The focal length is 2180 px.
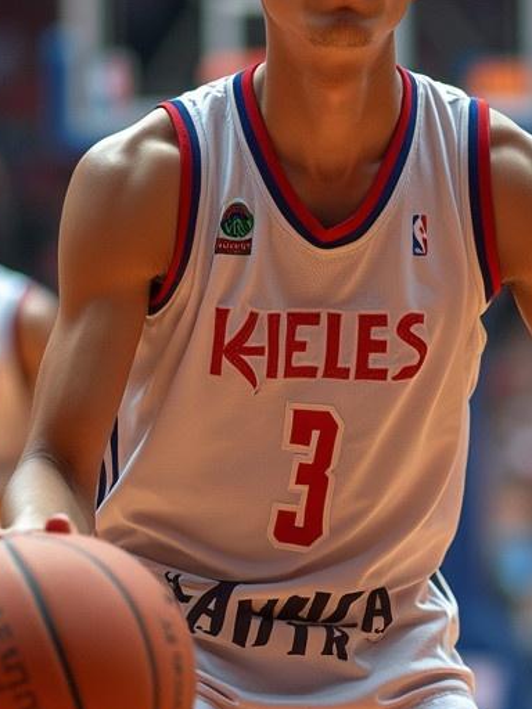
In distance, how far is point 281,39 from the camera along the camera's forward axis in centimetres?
322

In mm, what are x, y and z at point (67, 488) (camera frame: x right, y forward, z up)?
(-273, 3008, -184)

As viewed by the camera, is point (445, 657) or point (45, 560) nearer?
point (45, 560)

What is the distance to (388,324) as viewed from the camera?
10.3 feet

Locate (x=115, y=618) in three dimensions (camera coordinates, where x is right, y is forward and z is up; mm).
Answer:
(-184, 2675, -323)

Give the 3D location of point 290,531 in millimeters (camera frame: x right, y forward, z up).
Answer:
(35, 3138, -254)

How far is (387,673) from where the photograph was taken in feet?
10.3

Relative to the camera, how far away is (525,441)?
13.7m

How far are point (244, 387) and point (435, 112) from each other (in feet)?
1.73

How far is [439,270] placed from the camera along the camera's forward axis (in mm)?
3184

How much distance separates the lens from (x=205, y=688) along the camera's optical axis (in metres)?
3.10

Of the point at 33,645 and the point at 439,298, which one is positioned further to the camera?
the point at 439,298

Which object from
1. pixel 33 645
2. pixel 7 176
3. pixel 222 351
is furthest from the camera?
pixel 7 176

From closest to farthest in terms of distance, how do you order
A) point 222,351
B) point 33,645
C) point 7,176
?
point 33,645
point 222,351
point 7,176

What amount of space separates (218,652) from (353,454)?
1.13ft

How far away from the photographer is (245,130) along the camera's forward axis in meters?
3.23

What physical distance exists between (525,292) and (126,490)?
0.66m

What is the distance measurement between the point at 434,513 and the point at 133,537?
1.47ft

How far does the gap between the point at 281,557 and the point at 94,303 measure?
456 millimetres

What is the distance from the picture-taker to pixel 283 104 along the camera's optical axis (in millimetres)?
3255

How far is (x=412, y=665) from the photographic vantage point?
10.3 feet

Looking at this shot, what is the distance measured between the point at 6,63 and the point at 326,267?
15255 millimetres

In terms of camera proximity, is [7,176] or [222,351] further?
[7,176]
